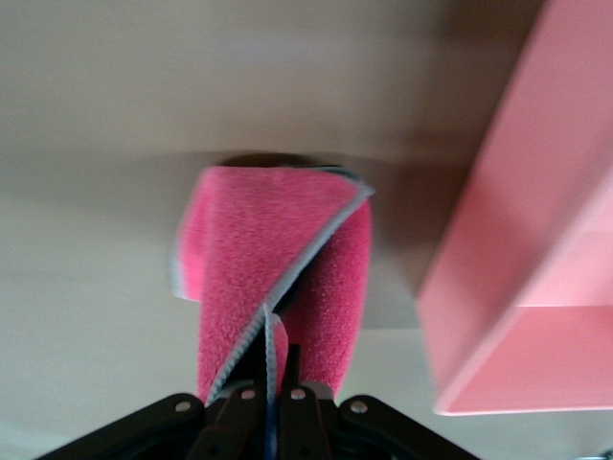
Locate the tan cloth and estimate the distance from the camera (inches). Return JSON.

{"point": null, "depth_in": null}

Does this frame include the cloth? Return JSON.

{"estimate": true}

